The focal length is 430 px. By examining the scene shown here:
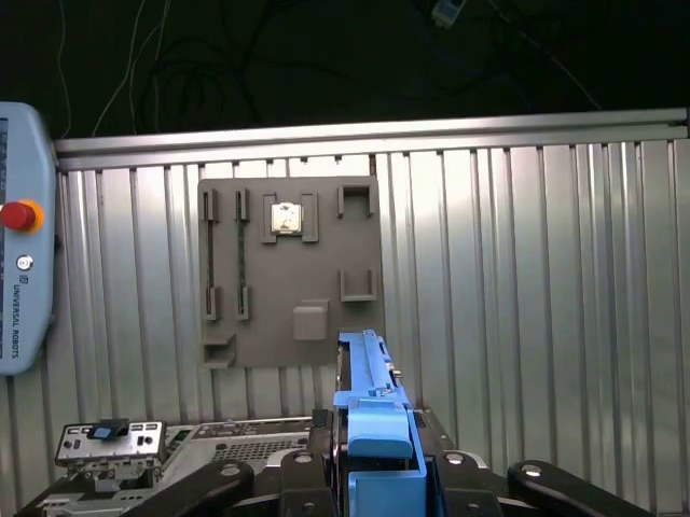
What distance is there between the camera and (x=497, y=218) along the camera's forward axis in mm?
501

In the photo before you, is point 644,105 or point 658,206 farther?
point 644,105

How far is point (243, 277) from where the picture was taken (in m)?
0.480

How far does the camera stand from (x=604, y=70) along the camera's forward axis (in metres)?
1.354

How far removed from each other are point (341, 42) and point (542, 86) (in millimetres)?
655

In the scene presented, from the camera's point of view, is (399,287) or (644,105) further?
(644,105)

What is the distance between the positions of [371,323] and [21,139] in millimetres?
429

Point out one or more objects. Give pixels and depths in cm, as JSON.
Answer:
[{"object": "grey fixture plate", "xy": [289, 270], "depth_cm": 48.7}, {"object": "ribbed counter", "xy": [539, 280], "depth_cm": 50.4}]

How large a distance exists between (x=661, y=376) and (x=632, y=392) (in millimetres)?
41

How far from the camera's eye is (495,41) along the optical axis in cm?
133.4

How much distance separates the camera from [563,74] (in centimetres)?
134.9

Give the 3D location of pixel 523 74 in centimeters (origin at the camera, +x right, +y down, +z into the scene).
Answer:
(56.6, -60.3, 134.4)

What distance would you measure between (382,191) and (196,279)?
0.782 ft

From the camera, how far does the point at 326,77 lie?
1.315m

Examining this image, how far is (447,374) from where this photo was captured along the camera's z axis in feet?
1.648

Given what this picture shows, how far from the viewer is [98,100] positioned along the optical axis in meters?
1.304

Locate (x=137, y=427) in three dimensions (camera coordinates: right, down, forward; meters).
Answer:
(-0.183, 0.143, 0.372)
